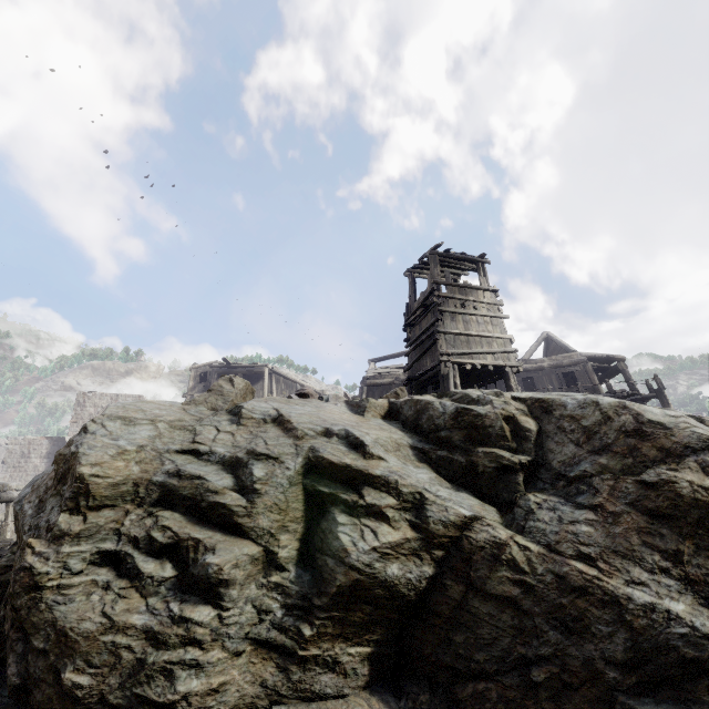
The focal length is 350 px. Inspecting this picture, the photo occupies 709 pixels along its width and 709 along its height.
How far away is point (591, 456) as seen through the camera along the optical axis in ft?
16.2

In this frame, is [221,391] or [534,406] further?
[221,391]

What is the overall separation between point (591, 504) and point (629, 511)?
0.38 m

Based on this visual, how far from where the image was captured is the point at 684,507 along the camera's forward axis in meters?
4.02

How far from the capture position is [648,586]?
12.3 feet

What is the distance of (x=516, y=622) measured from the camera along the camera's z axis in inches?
161

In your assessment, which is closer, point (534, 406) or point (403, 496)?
point (403, 496)

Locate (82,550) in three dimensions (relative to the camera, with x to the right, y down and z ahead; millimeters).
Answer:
(-3108, 2234, 4051)

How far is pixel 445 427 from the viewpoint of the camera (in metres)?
5.91

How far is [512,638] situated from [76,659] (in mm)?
4628

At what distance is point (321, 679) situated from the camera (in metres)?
4.03

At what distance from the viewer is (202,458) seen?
16.6 ft

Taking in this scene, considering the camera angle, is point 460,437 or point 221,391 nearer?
point 460,437

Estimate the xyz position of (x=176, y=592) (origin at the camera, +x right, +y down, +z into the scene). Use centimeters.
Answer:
(-199, 266, 396)

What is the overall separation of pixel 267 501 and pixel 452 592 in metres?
2.58

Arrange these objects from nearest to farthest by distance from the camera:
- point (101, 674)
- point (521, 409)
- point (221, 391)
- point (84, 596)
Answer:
point (101, 674) → point (84, 596) → point (521, 409) → point (221, 391)

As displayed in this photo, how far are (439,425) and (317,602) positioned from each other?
3.13m

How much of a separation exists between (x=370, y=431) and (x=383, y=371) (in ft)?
66.7

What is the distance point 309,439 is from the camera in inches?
209

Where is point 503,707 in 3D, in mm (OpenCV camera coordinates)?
(1670, 3954, 3973)

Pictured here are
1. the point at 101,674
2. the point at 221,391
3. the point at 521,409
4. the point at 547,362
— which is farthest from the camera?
the point at 547,362

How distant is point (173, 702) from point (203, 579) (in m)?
0.99

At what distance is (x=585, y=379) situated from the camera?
21844 millimetres
